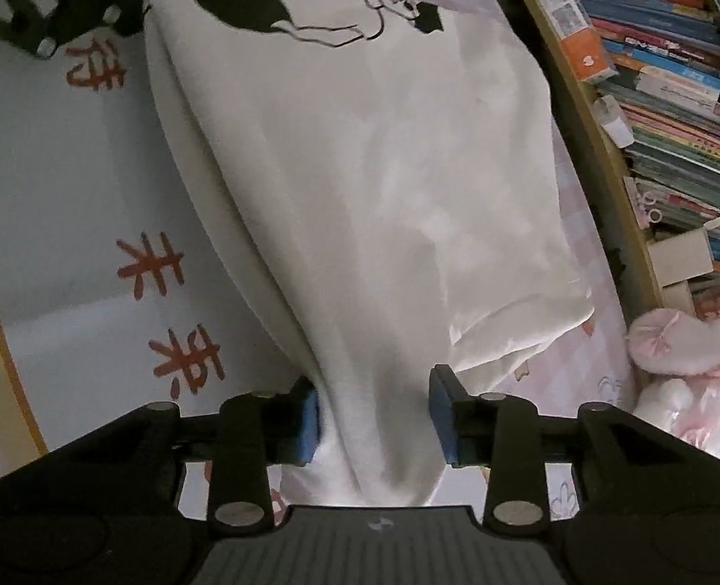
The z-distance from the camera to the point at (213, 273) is 0.176m.
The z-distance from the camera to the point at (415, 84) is 0.263m.
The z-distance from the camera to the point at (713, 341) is 0.397m.
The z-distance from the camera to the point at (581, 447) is 0.077m.
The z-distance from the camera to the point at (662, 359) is 0.418m.
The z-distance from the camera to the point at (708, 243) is 0.438m.
